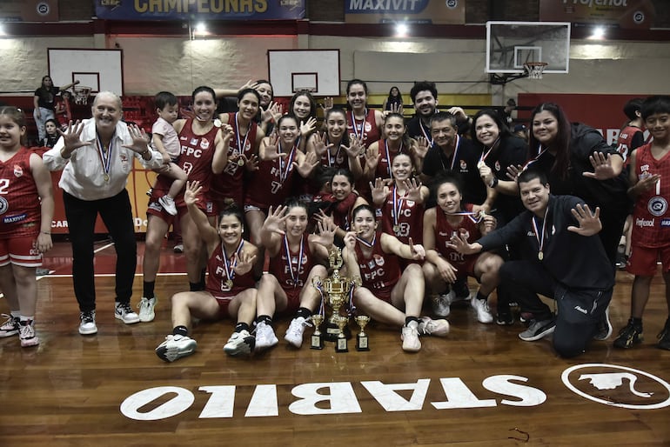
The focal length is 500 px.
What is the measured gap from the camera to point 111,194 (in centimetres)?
381

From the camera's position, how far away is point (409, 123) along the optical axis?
5121mm

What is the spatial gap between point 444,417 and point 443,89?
12.4m

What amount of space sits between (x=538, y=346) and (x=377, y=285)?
1.23m

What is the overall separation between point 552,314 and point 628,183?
1.08 metres

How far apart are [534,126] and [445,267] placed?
1206mm

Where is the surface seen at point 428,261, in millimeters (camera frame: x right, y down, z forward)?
(755, 305, 4062)

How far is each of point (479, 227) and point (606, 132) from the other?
11.9 m

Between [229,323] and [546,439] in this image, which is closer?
[546,439]

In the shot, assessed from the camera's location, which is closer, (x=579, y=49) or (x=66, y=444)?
(x=66, y=444)

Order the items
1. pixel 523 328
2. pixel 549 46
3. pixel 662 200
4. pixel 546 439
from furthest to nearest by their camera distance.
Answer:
pixel 549 46 → pixel 523 328 → pixel 662 200 → pixel 546 439

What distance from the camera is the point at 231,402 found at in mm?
2705

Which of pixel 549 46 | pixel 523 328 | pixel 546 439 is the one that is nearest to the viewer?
pixel 546 439

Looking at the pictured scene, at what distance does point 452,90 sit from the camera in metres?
13.8

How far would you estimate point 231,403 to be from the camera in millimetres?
2686

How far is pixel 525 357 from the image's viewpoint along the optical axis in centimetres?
331

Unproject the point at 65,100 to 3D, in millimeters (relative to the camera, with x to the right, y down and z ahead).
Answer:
(-5982, -2735, 11180)

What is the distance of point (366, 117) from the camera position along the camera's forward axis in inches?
197

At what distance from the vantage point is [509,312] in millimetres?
4023

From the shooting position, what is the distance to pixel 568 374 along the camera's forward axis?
306cm

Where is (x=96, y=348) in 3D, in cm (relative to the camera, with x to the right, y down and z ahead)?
(-170, 89, 359)

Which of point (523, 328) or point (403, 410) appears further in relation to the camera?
point (523, 328)

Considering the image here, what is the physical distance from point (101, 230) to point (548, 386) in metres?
7.87
